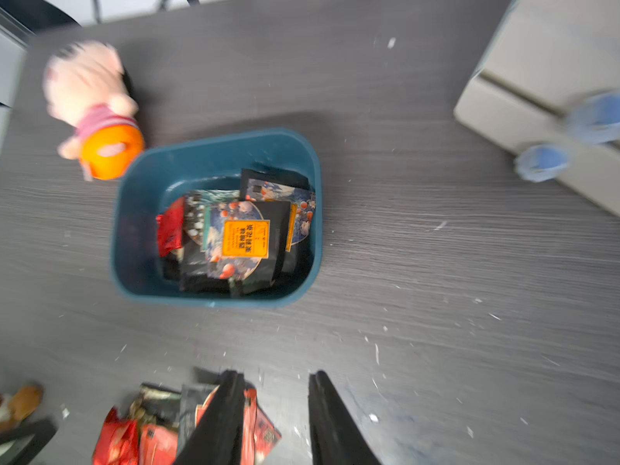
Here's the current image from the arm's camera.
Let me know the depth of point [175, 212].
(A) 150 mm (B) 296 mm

(B)

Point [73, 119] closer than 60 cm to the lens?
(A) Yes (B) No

(A)

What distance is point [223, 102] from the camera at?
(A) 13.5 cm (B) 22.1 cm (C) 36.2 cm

(C)

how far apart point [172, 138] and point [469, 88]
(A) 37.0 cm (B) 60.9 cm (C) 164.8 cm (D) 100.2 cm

(A)

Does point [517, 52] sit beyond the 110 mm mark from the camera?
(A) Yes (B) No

(A)

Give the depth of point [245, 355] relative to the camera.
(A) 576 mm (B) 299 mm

(B)

